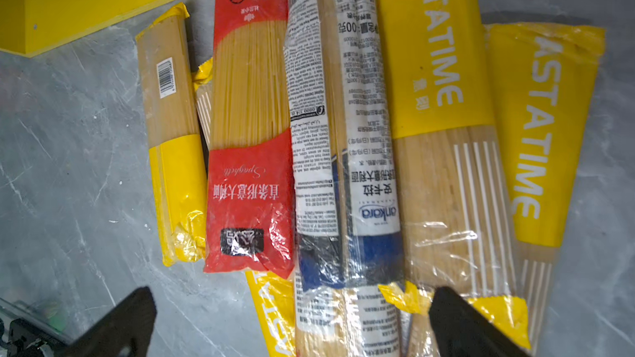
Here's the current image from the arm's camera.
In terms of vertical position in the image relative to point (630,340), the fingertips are further up.
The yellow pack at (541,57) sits 217 mm from the gripper's fingertips.
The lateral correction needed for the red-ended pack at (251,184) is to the left.
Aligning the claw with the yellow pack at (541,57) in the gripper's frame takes 169 mm to the right and 49 mm up.
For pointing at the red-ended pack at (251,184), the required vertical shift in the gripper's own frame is down.
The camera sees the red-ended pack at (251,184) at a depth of 237 mm.
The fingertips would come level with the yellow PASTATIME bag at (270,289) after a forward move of 112 mm.
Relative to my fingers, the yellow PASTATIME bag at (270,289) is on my left.
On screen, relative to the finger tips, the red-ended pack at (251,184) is higher.
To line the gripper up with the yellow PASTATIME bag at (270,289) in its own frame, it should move 16 mm to the left and 144 mm down.
